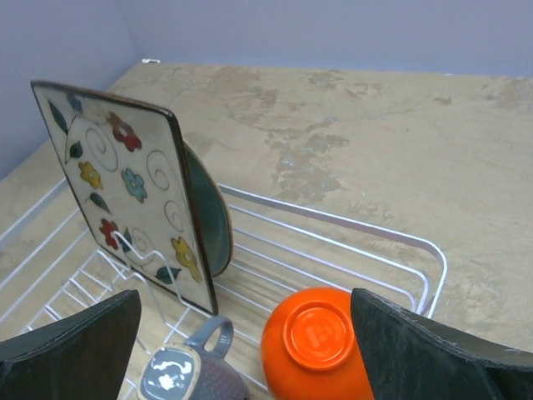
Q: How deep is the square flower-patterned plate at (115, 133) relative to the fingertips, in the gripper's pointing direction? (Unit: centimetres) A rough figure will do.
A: approx. 19 centimetres
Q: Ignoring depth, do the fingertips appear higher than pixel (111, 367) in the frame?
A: yes
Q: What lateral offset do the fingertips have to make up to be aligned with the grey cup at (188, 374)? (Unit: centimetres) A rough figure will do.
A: 4 centimetres left
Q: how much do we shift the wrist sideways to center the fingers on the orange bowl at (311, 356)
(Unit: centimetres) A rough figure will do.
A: 5 centimetres right
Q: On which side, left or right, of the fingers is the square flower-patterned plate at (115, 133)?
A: left
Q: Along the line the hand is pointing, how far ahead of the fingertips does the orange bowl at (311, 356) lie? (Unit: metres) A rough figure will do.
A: approx. 0.03 metres
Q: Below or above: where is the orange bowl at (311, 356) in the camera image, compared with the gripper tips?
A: below
